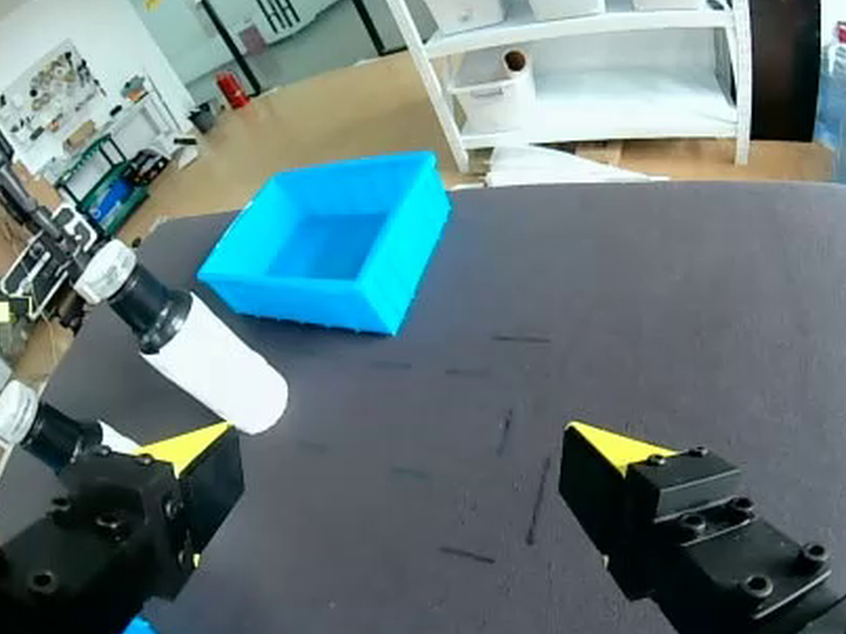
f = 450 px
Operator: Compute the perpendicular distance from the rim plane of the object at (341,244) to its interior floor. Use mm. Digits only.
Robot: 67
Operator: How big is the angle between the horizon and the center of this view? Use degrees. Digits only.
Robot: 48
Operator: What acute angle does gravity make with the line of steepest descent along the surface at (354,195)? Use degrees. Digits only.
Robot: 7
